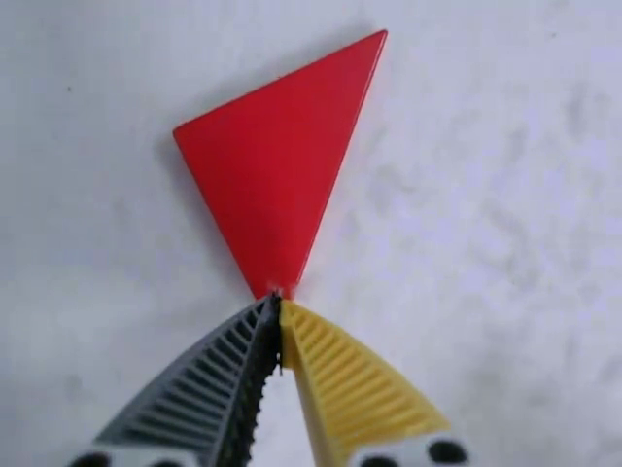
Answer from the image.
From where the picture was taken, pixel x=367, y=303 is about 5.4 inches away.
The z-distance from the camera to pixel x=101, y=156 is 5.3 inches.
Pixel x=43, y=341 lies at roughly 5.5 inches from the camera.
Between pixel x=188, y=86 and pixel x=306, y=336, the one that lies farther from the camera is pixel x=188, y=86.
Measured from the camera, the closer of pixel x=133, y=420 and pixel x=452, y=396 is pixel x=133, y=420.
The Euclidean distance from pixel x=188, y=86 to pixel x=43, y=341 measures 3.6 inches.
Going straight from pixel x=367, y=303 to pixel x=452, y=396 covers 1.6 inches.
